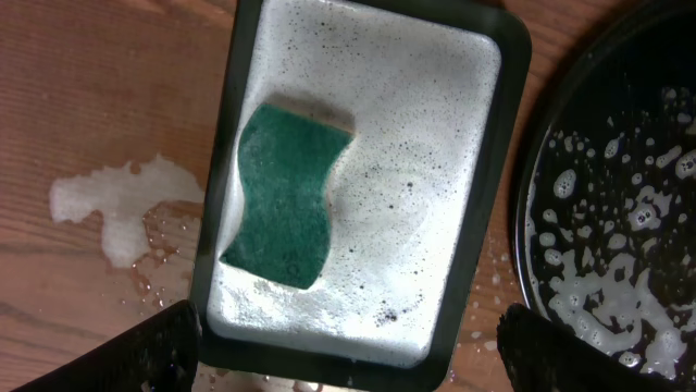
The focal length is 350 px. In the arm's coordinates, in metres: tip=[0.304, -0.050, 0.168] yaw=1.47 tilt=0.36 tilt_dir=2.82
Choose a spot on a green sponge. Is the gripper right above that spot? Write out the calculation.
Green sponge: pixel (290, 146)
Going straight down, the gripper lands at: (331, 221)
Offset right in the picture ~ -0.027 m
Offset up in the picture ~ 0.052 m
Picture right, in the arm's axes = (cos(yaw), sin(yaw)) = (cos(1.47), sin(1.47)) = (0.101, 0.995)
Picture up, in the arm's axes = (-sin(yaw), cos(yaw)) = (-0.995, 0.101)
Move = offset right * picture right + offset up * picture up = -0.027 * (0.101, 0.995) + 0.052 * (-0.995, 0.101) = (-0.054, -0.022) m
New position = tip + move = (0.304, -0.050) + (-0.054, -0.022) = (0.250, -0.072) m
Distance to move = sqrt((-0.054)**2 + (-0.022)**2) = 0.058 m
Lined up (within 0.02 m)? 0.058 >= 0.02, so no
